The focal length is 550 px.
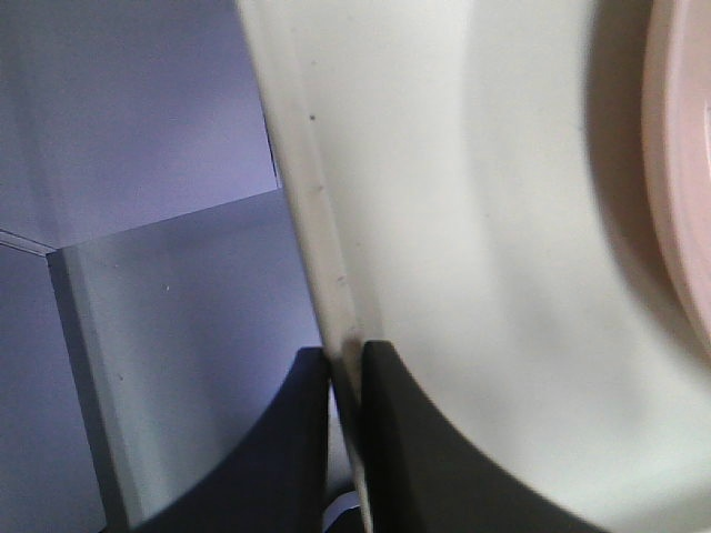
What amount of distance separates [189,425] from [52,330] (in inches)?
12.19

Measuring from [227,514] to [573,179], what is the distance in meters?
0.12

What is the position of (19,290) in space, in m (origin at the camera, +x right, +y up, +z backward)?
(-0.458, -0.068, -0.792)

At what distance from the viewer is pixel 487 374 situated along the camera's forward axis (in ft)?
0.46

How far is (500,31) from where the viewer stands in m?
0.14

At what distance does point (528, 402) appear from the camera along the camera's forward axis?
5.65 inches

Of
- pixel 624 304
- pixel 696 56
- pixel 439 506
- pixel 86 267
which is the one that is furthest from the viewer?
pixel 86 267

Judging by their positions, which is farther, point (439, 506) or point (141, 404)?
point (141, 404)

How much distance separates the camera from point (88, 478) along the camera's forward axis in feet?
2.83

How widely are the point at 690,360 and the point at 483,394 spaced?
0.06 m

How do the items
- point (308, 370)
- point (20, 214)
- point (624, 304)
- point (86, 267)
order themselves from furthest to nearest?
point (86, 267) > point (20, 214) > point (624, 304) > point (308, 370)

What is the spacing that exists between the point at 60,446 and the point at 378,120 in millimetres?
833

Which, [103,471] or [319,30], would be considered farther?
[103,471]

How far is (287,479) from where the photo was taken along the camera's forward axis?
0.07 metres

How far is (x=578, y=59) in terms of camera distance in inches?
5.66

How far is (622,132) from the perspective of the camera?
0.488 ft

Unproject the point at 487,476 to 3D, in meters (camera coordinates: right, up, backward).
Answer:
(0.019, -0.030, -0.071)

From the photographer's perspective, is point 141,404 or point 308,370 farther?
point 141,404

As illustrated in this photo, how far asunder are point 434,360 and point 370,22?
8.3 centimetres

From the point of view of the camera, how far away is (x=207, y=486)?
2.66 inches

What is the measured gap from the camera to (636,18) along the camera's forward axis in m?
0.14

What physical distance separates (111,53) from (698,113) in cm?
39.8

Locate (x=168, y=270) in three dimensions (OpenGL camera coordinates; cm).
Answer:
(-33.9, -5.5, -108.3)
